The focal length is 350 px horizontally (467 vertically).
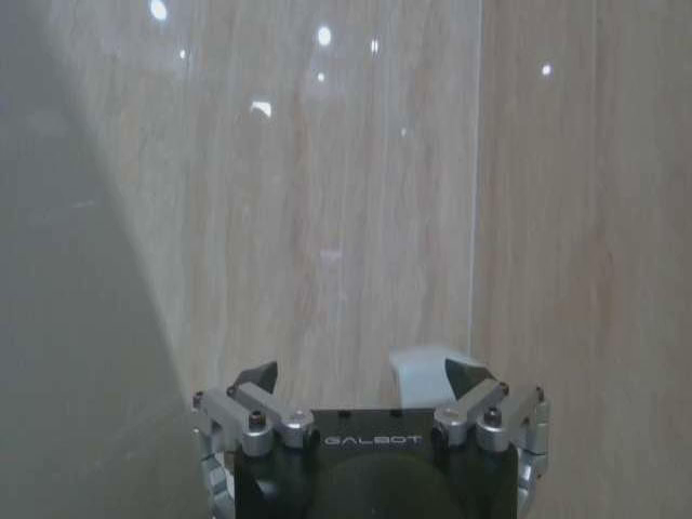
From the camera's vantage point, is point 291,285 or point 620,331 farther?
point 291,285

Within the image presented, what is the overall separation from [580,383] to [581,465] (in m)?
0.056

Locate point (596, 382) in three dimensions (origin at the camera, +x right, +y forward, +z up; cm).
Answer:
(21.7, 30.4, -7.7)

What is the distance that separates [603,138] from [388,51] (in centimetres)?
36.0

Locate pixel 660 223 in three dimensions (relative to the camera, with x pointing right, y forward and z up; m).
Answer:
(0.230, 0.255, 0.023)

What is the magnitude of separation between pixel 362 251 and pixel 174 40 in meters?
0.388

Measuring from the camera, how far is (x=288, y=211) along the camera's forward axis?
21.17 inches

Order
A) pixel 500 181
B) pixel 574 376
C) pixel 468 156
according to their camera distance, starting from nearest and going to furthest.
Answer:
pixel 574 376
pixel 500 181
pixel 468 156

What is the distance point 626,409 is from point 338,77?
0.489m

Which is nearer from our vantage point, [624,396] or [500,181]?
[624,396]

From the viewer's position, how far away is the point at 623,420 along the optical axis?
0.276m

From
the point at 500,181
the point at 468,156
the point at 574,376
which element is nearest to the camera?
the point at 574,376

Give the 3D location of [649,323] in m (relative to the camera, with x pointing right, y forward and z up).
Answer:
(0.225, 0.259, -0.033)

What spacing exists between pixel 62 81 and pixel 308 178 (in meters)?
0.389

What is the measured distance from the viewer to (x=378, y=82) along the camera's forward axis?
1.868 ft

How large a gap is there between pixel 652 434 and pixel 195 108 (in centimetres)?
60.8

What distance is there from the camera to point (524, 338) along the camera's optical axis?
0.411 meters

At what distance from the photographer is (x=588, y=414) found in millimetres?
312

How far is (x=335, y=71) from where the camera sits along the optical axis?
0.565 metres

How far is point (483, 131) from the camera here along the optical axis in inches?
21.70

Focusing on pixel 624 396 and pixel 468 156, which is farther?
pixel 468 156

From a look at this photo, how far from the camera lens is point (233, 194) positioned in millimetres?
533

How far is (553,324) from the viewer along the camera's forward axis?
1.195 ft
